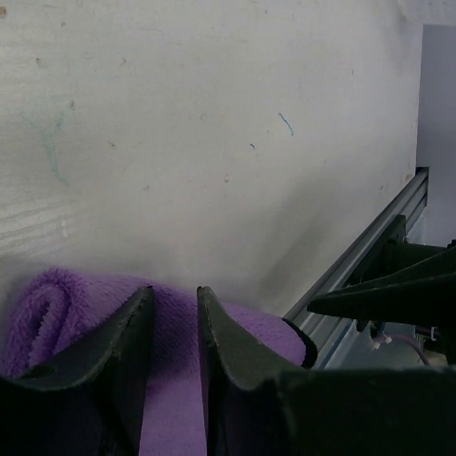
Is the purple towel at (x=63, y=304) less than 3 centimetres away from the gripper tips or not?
no
